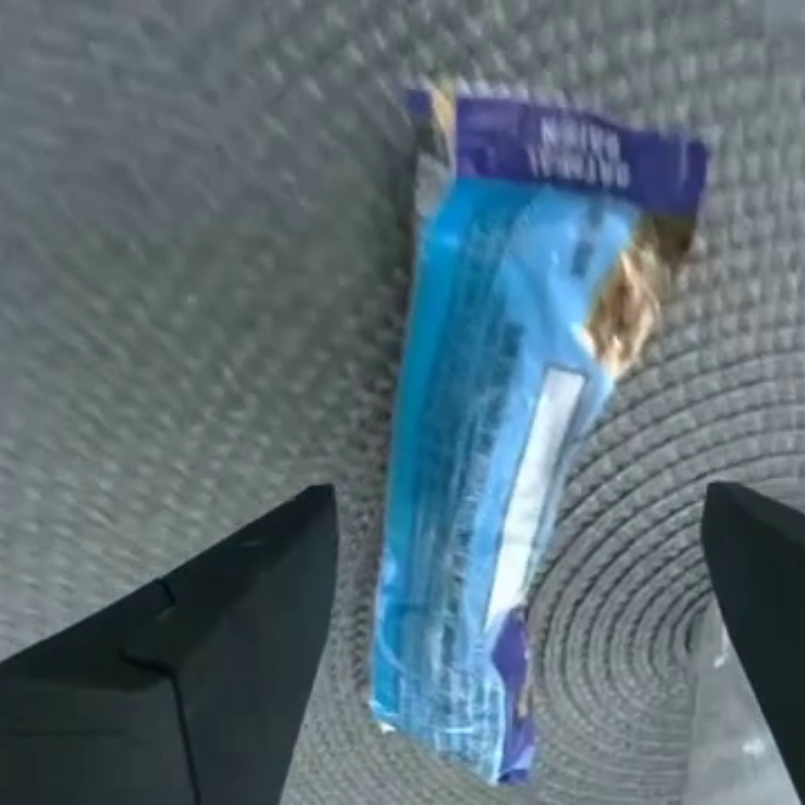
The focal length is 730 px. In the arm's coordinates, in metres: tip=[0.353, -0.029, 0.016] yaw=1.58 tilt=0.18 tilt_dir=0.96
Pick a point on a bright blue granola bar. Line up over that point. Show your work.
Bright blue granola bar: at (522, 336)
Going straight down, the gripper lands at: (524, 486)
Offset right in the picture ≈ -0.001 m
Offset up in the picture ≈ 0.026 m
Picture right, in the arm's axes = (cos(yaw), sin(yaw)) = (cos(1.58), sin(1.58)) = (-0.009, 1.000)
Picture up, in the arm's axes = (-sin(yaw), cos(yaw)) = (-1.000, -0.009)
Move = offset right * picture right + offset up * picture up = -0.001 * (-0.009, 1.000) + 0.026 * (-1.000, -0.009) = (-0.026, -0.001) m
Goal = tip + move = (0.353, -0.029) + (-0.026, -0.001) = (0.327, -0.030) m
Length of the move = sqrt((-0.026)^2 + (-0.001)^2) = 0.026 m
Lined up before moving (within 0.02 m)? 0.026 >= 0.02, so no
